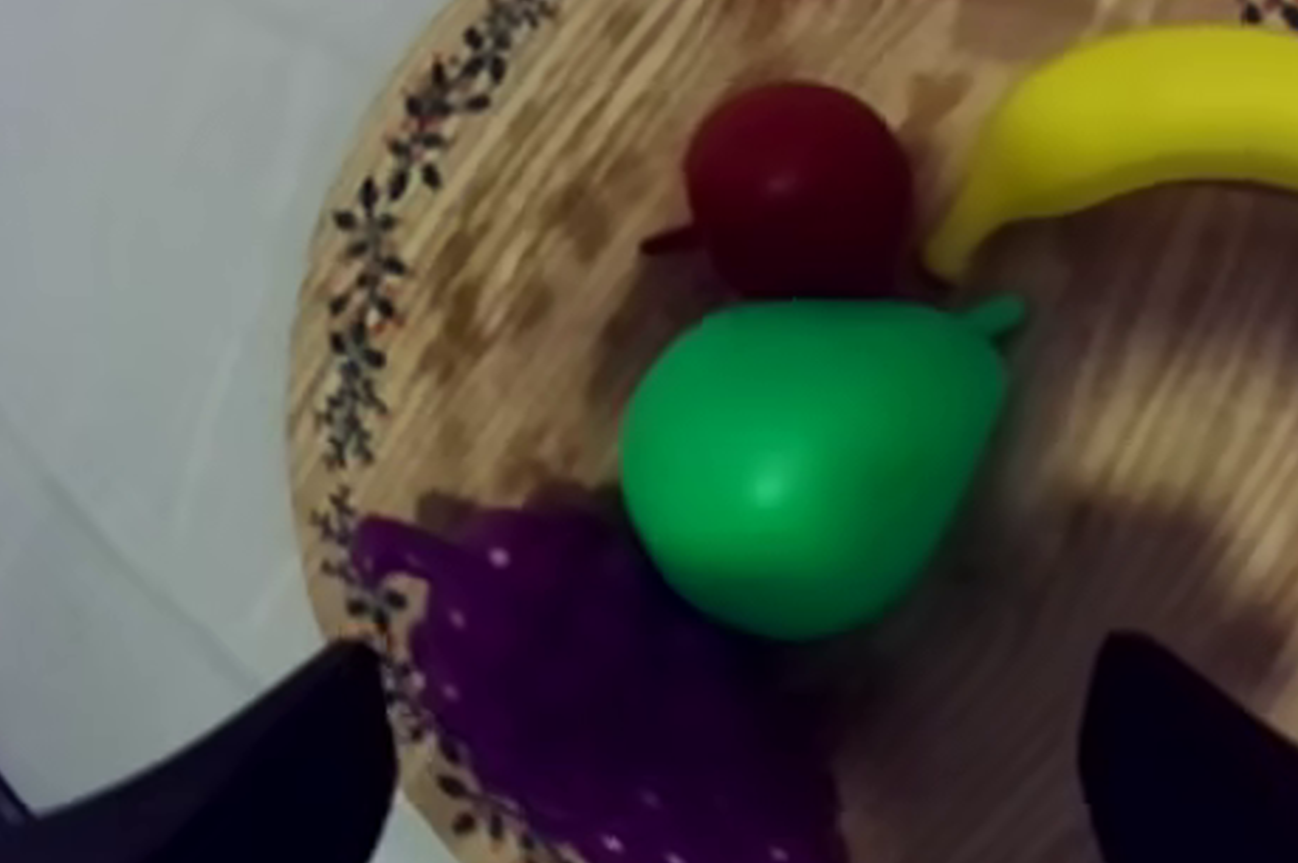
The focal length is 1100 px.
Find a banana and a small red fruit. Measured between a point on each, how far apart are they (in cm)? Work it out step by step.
Banana: at (1296, 142), depth ≈ 19.8 cm
Small red fruit: at (797, 184), depth ≈ 21.3 cm
Offset across the image ≈ 10.1 cm
Depth offset = 21.3 − 19.8 = 1.5 cm
Distance = √(offset across the image² + depth offset²) = √(10.1² + 1.5²) = 10.2 cm
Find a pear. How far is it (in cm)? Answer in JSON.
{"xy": [814, 463], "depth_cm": 20.0}
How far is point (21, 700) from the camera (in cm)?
32.6
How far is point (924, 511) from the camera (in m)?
0.21
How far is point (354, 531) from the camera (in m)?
0.27
